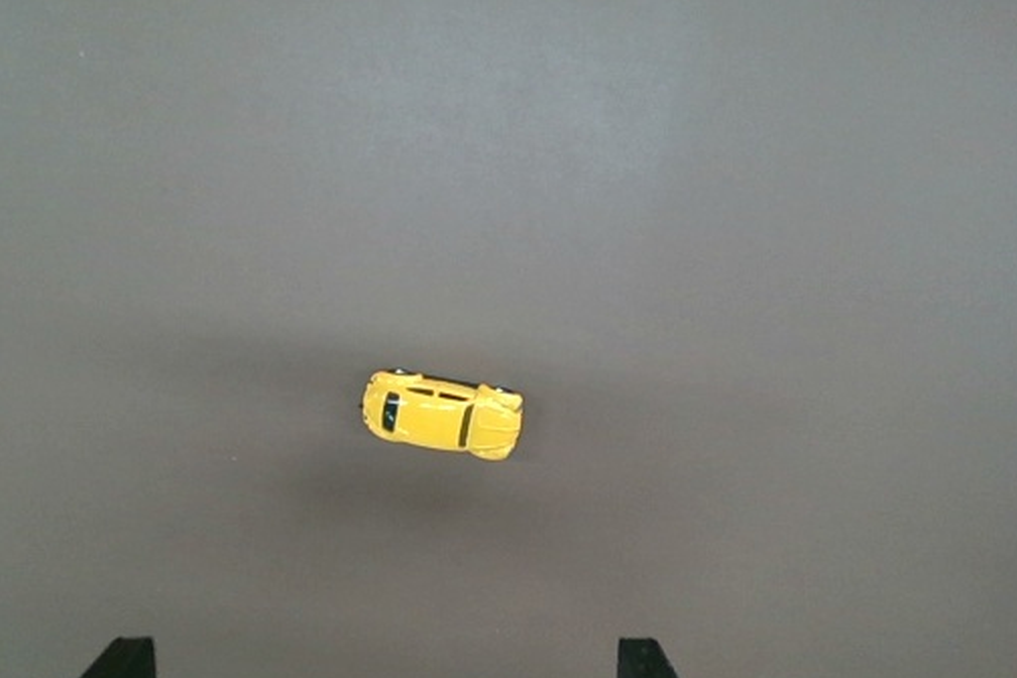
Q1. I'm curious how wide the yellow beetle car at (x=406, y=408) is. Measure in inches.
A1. 2

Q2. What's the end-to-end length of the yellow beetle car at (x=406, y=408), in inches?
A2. 4

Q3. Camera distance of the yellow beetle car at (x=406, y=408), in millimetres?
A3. 502

